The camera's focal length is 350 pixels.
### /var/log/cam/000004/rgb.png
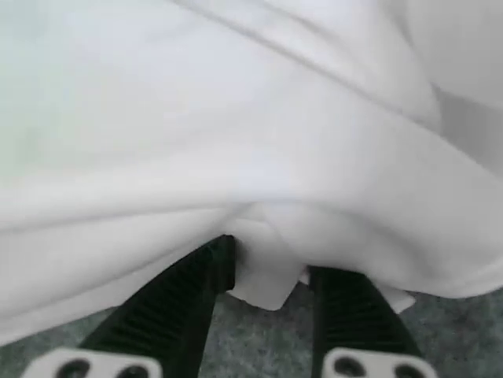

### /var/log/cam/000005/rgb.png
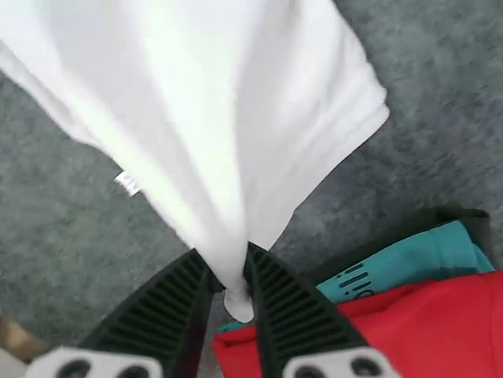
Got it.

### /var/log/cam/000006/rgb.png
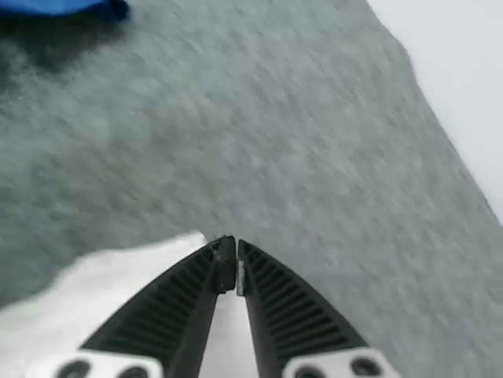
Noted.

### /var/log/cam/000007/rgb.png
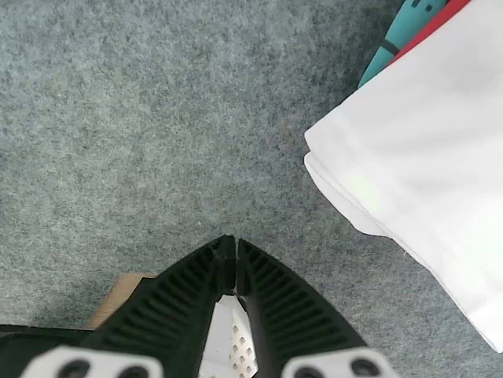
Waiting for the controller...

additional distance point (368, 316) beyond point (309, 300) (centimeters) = 15
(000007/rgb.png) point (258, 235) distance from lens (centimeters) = 23
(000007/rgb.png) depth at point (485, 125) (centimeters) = 15
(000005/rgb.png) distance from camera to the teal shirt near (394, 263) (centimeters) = 21
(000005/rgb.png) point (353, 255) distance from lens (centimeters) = 24
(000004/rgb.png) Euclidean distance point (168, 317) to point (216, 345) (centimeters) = 3
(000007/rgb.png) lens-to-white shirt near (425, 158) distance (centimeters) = 15
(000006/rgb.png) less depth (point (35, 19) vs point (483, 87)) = point (35, 19)
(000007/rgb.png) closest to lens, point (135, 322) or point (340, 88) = point (135, 322)
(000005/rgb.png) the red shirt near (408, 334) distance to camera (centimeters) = 19
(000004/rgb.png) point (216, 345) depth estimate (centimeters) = 12
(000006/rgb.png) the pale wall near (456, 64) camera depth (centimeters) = 29
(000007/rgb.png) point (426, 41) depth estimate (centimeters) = 14
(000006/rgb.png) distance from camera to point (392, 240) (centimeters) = 23
